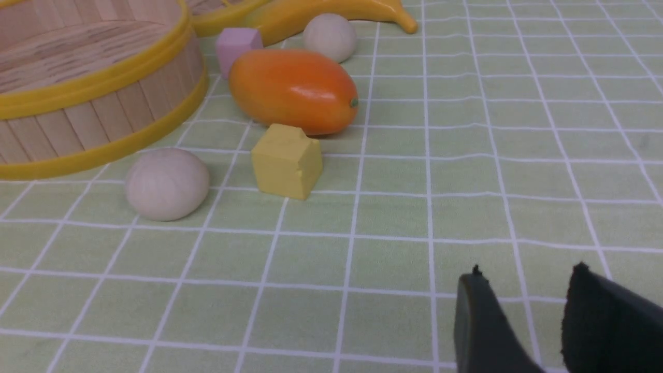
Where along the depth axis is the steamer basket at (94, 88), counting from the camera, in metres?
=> 0.327
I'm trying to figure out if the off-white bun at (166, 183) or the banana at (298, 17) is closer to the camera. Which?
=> off-white bun
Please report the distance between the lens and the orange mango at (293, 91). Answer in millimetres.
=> 338
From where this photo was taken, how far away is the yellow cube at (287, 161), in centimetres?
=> 29.9
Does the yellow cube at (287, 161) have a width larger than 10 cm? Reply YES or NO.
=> NO
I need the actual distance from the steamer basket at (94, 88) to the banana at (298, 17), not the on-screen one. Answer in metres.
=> 0.237
